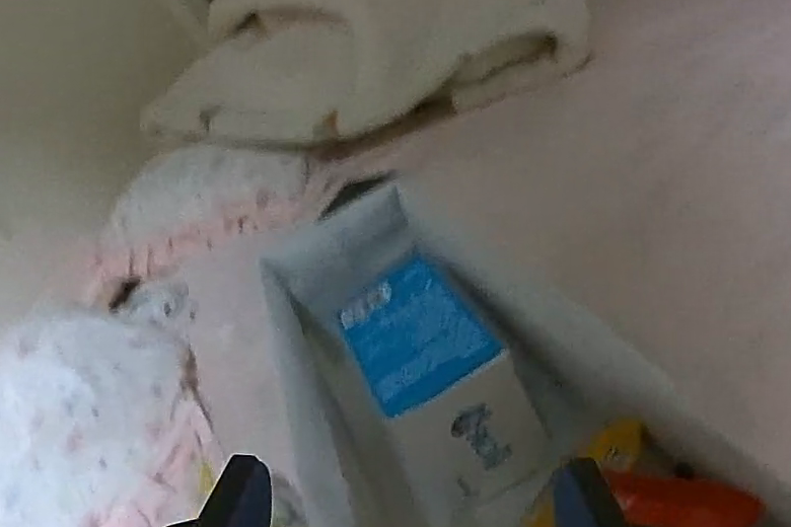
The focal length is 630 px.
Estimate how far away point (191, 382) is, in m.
0.563
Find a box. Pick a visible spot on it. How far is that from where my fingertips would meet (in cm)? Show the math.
Where the fingertips would meet: at (418, 484), depth: about 12.9 cm
Box: at (463, 425), depth: about 27.0 cm
Ahead = object depth - fingertip depth = 27.0 - 12.9 = 14.1 cm
Right of the fingertips: about 2.1 cm
Down from the fingertips: about 1.3 cm
Distance = sqrt(ahead^2 + right^2 + down^2) = sqrt(14.1^2 + 2.1^2 + 1.3^2) = 14.3 cm
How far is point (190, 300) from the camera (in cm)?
69.7
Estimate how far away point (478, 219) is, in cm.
49.9
